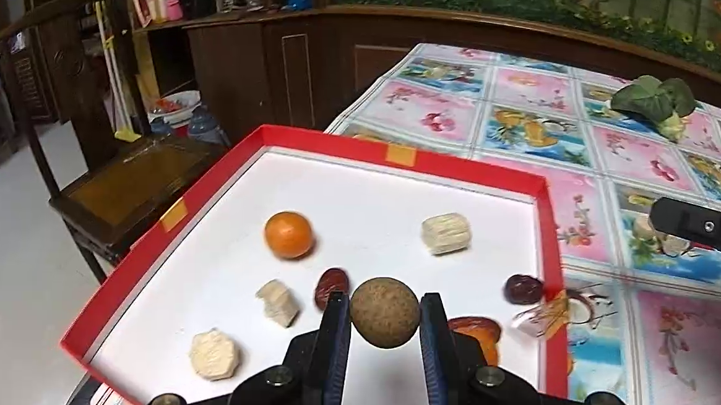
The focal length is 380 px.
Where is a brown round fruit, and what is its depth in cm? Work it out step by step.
Location: (383, 303)
Opposite edges: (384, 277), (384, 348)
Size in the image = 348 − 277 = 71 px
Physical size ≈ 2.1 cm
Depth = focal length × physical size / size in the image = 380 × 2.1 / 71 = 11.2 cm
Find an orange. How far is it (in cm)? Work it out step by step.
Location: (287, 230)
Opposite edges: (281, 212), (296, 257)
Size in the image = √((296 − 281)² + (257 − 212)²) = 47 px
Physical size ≈ 3.0 cm
Depth = focal length × physical size / size in the image = 380 × 3.0 / 47 = 24.3 cm
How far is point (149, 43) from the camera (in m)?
1.567
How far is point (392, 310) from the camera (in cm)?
10.6
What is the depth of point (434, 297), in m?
0.112
